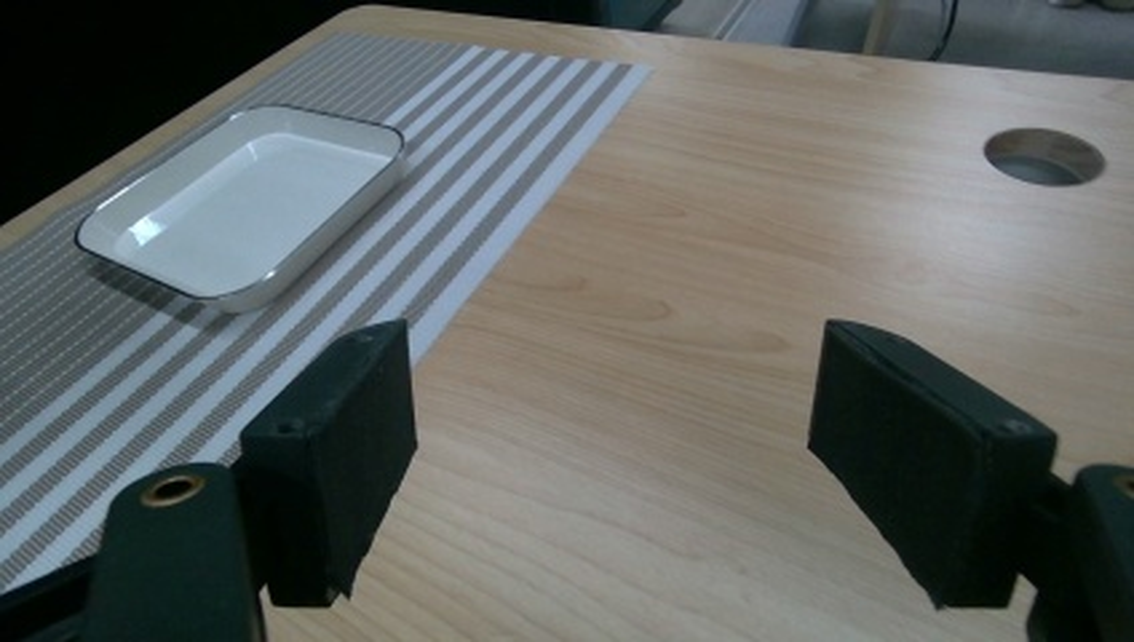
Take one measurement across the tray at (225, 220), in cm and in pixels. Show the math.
Physical span ≈ 15.3 cm
Edges: (148, 277), (376, 123)
Span in the image = √((376 - 148)² + (277 - 123)²) = 275 px
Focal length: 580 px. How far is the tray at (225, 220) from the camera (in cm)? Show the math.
Distance from the camera = focal length · physical span / span in the image = 580 · 15.3 / 275 = 32.3 cm
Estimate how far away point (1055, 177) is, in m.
0.279
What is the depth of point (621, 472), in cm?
20.7
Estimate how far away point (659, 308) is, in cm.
25.3
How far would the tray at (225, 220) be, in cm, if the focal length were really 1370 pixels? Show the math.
Distance from the camera = focal length · physical span / span in the image = 1370 · 15.3 / 275 = 76.2 cm
